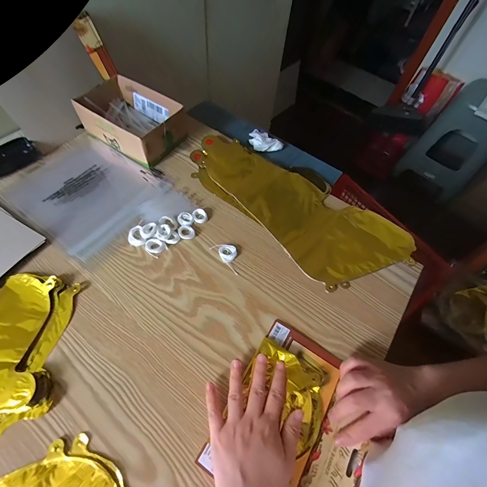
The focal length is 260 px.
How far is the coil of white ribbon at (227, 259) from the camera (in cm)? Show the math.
Opposite edges: (210, 247), (238, 275)
Real size ≈ 6.3 cm
Size in pixels = √((238 − 210)² + (275 − 247)²) = 40 px
Depth = focal length × real size ÷ size in pixels = 260 × 6.3 ÷ 40 = 41.0 cm
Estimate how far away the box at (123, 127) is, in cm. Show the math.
Opposite edges: (87, 92), (179, 144)
Real size ≈ 22.1 cm
Size in pixels = √((179 − 87)² + (144 − 92)²) = 106 px
Depth = focal length × real size ÷ size in pixels = 260 × 22.1 ÷ 106 = 54.2 cm
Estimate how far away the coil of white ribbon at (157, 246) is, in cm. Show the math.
Opposite edges: (148, 253), (161, 240)
Real size ≈ 3.0 cm
Size in pixels = √((161 − 148)² + (253 − 240)²) = 18 px
Depth = focal length × real size ÷ size in pixels = 260 × 3.0 ÷ 18 = 43.3 cm
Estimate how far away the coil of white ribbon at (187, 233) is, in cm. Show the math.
Opposite edges: (177, 232), (195, 232)
Real size ≈ 3.0 cm
Size in pixels = 195 − 177 = 18 px
Depth = focal length × real size ÷ size in pixels = 260 × 3.0 ÷ 18 = 43.3 cm
